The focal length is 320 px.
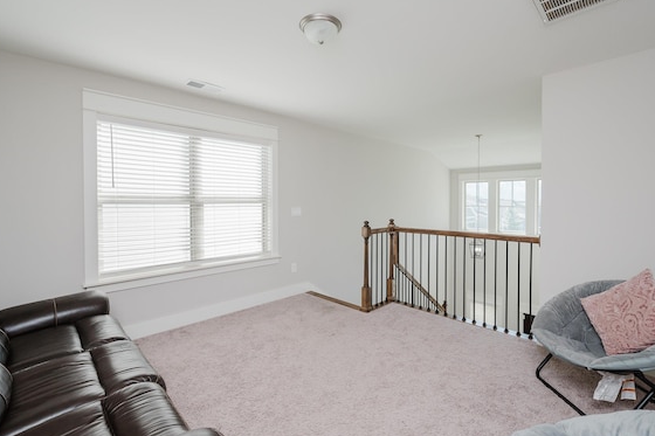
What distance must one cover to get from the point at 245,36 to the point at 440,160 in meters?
6.17

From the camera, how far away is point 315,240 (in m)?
4.53

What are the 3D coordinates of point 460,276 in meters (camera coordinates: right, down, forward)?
(3.36, 1.47, 8.01)

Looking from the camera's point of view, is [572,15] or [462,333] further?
[462,333]

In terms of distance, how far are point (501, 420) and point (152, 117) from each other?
359cm

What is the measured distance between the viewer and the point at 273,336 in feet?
9.98

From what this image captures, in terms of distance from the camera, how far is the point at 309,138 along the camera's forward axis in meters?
4.38

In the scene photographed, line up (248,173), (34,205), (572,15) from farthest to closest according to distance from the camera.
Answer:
(248,173), (34,205), (572,15)

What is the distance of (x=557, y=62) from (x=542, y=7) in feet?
3.01

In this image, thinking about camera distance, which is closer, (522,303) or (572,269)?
(572,269)

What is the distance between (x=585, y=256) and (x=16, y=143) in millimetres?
4472

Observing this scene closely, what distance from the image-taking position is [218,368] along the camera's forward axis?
8.17 ft

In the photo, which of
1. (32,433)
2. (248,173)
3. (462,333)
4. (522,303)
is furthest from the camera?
(522,303)

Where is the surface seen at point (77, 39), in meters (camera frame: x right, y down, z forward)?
(-1.66, -1.20, 2.19)

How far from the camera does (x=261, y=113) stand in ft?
12.6

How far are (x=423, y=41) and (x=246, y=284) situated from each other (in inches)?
120

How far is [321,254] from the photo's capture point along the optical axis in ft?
15.2

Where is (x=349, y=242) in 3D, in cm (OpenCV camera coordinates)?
(35, 39, 509)

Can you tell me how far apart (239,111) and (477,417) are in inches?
139

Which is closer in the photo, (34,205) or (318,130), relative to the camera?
(34,205)

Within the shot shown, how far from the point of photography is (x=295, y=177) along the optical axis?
422cm

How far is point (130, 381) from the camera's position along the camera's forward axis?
1578mm

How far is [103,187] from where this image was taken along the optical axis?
2.88 metres
